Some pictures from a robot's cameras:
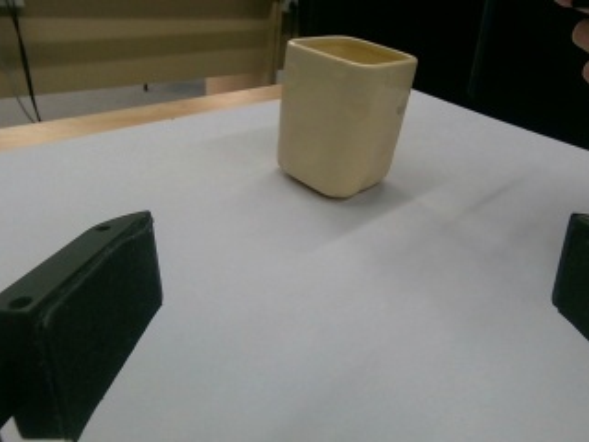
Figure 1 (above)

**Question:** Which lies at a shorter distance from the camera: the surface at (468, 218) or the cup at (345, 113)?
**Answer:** cup at (345, 113)

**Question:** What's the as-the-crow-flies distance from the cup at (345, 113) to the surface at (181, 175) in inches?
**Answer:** 5.9

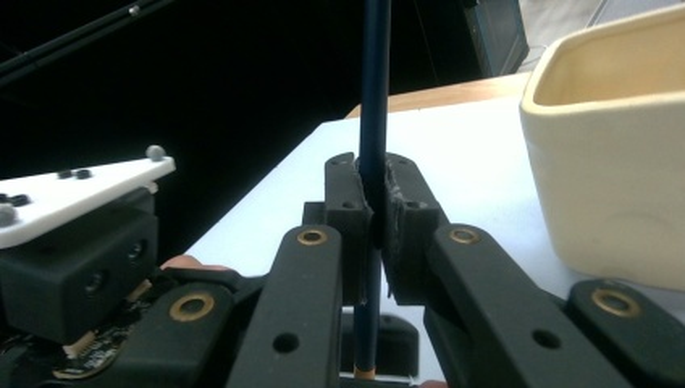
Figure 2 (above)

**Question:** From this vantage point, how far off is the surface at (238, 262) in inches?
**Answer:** 15.1

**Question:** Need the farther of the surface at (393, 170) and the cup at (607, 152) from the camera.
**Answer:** cup at (607, 152)

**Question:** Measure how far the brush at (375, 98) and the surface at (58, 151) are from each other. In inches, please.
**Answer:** 40.9

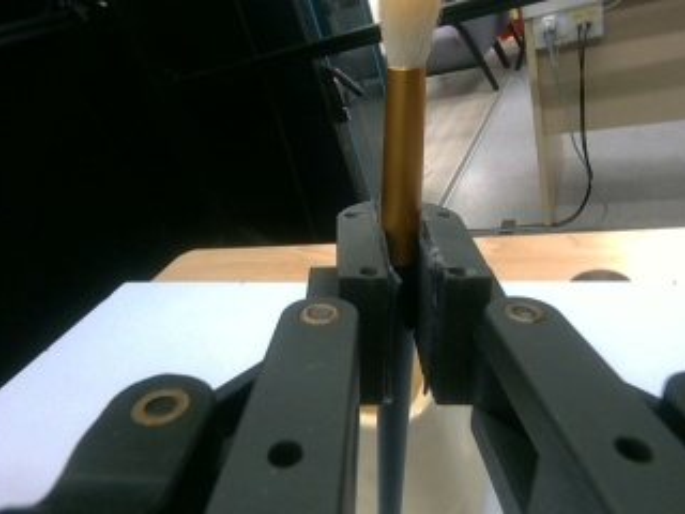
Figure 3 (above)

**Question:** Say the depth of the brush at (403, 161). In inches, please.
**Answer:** 3.8

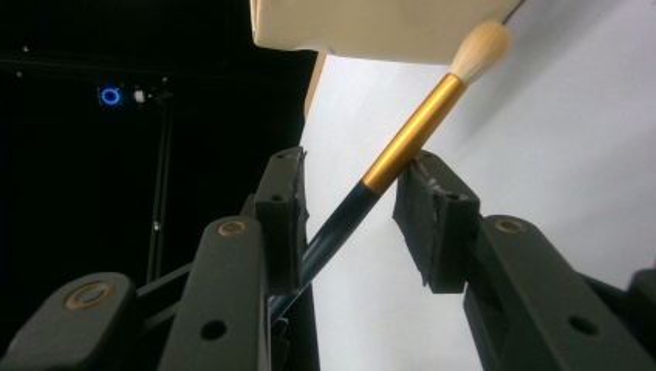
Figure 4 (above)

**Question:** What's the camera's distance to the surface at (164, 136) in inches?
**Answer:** 50.3

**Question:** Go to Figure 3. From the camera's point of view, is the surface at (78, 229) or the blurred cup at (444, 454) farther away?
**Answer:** surface at (78, 229)

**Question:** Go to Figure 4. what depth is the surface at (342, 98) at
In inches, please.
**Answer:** 15.0

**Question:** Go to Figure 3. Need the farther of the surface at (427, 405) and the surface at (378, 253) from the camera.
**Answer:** surface at (427, 405)

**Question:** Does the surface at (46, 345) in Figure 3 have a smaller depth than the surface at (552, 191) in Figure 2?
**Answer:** nope

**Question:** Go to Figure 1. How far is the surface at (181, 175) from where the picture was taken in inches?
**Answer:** 13.6

